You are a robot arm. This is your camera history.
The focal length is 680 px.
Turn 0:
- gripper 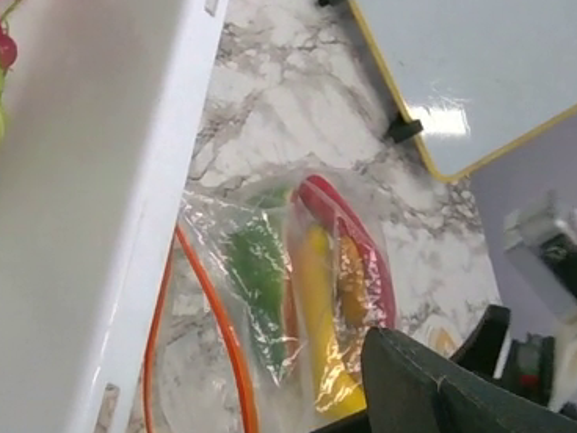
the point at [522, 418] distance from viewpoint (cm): 10
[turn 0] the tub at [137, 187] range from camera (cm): 25
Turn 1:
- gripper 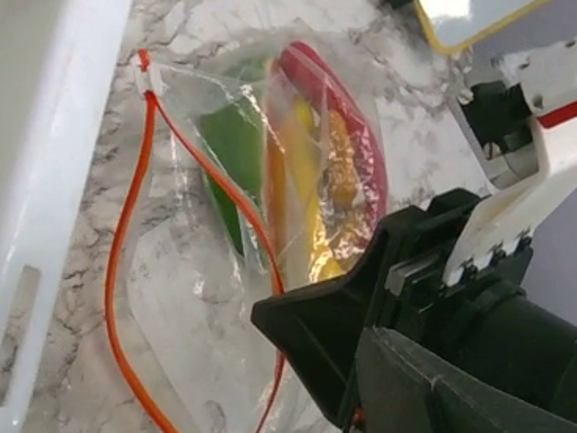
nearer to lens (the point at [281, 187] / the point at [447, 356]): point at [447, 356]
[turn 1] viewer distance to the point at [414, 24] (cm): 69
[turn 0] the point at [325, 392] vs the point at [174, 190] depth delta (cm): 25
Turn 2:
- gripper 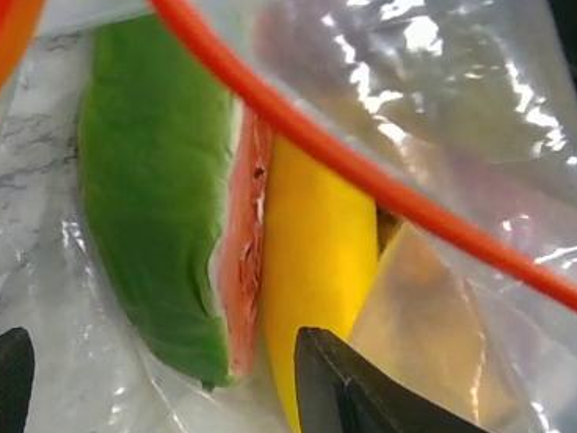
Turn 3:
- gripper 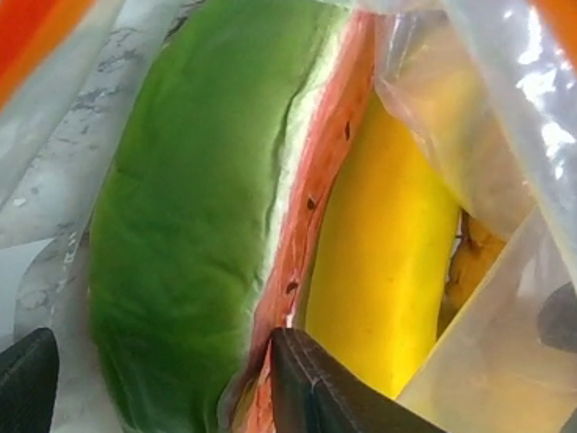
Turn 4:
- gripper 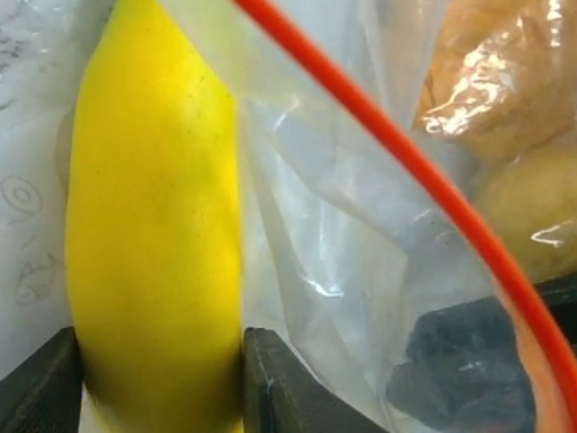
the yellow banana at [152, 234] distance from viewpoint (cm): 12
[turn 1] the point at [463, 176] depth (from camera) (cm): 73
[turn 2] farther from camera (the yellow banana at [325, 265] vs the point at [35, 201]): yellow banana at [325, 265]
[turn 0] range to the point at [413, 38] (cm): 69
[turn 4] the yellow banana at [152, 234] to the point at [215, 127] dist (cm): 2
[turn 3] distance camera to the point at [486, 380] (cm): 19
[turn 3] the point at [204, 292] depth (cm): 13
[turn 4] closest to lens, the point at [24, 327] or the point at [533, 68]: point at [24, 327]
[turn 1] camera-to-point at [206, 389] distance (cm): 42
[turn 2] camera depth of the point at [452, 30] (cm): 16
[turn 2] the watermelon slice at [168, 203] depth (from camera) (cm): 16
